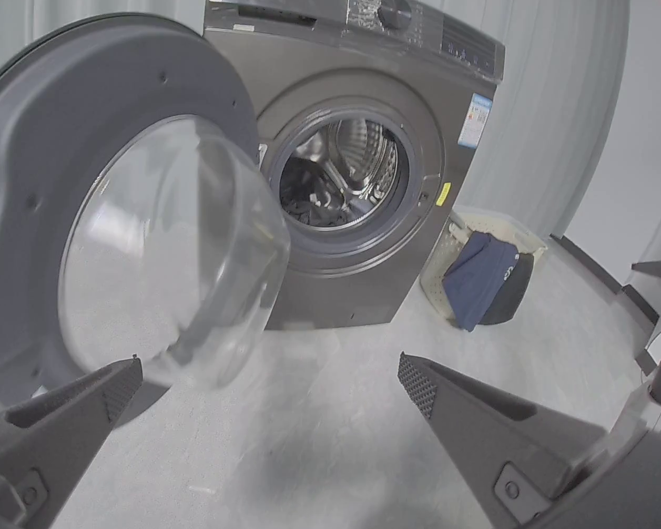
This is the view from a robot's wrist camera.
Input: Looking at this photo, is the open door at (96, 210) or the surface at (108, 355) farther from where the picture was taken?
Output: surface at (108, 355)
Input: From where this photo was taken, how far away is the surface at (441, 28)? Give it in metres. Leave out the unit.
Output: 0.373
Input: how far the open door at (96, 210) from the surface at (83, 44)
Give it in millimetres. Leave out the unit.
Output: 103
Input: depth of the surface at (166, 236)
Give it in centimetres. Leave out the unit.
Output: 17.0
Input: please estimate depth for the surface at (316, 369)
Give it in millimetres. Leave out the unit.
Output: 733
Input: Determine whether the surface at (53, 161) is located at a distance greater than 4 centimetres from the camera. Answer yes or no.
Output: Yes.
